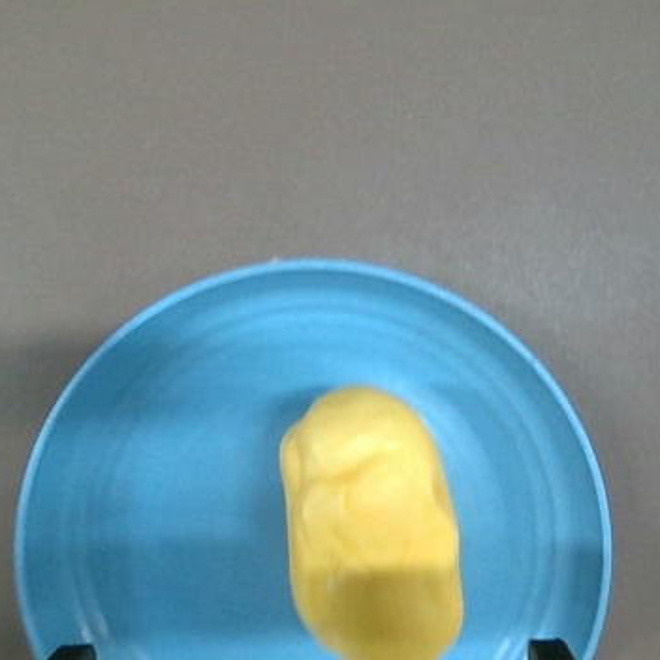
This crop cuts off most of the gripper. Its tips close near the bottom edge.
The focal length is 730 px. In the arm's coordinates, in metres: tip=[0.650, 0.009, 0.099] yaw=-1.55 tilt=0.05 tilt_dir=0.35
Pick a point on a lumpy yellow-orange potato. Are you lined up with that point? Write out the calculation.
Lumpy yellow-orange potato: pixel (373, 531)
Spot straight below the gripper: (326, 585)
Gap right in the image ≈ 0.014 m
Gap up in the image ≈ 0.016 m
Image right, in the arm's axes = (cos(yaw), sin(yaw)) = (cos(-1.55), sin(-1.55)) = (0.021, -1.000)
Image up, in the arm's axes = (-sin(yaw), cos(yaw)) = (1.000, 0.021)
Move = gap right × image right + gap up × image up = 0.014 × (0.021, -1.000) + 0.016 × (1.000, 0.021) = (0.016, -0.014) m
Goal = tip + move = (0.650, 0.009) + (0.016, -0.014) = (0.666, -0.005) m
Distance to move = √(0.016² + (-0.014)²) = 0.021 m
Lined up (within 0.02 m)? 0.021 ≥ 0.02, so no
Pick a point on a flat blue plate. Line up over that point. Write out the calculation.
Flat blue plate: pixel (151, 502)
Spot straight below the gripper: (326, 585)
Gap right in the image ≈ -0.064 m
Gap up in the image ≈ 0.015 m
Image right, in the arm's axes = (cos(yaw), sin(yaw)) = (cos(-1.55), sin(-1.55)) = (0.021, -1.000)
Image up, in the arm's axes = (-sin(yaw), cos(yaw)) = (1.000, 0.021)
Move = gap right × image right + gap up × image up = -0.064 × (0.021, -1.000) + 0.015 × (1.000, 0.021) = (0.014, 0.064) m
Goal = tip + move = (0.650, 0.009) + (0.014, 0.064) = (0.664, 0.073) m
Distance to move = √(0.014² + 0.064²) = 0.066 m
Lined up before moving (within 0.02 m)? 0.066 ≥ 0.02, so no
